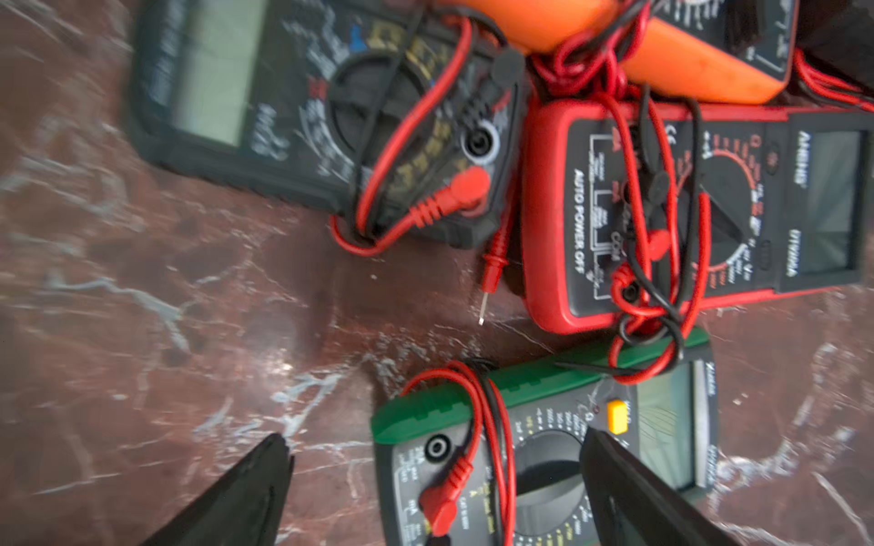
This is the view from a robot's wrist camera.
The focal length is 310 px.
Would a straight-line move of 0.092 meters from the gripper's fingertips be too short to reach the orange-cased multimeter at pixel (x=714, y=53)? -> Yes.
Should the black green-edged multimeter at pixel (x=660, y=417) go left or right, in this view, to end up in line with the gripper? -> Left.
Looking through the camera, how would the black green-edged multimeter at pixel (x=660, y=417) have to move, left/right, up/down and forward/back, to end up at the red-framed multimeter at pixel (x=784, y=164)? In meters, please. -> 0.052 meters to the right, then 0.114 meters up, then 0.007 meters back.
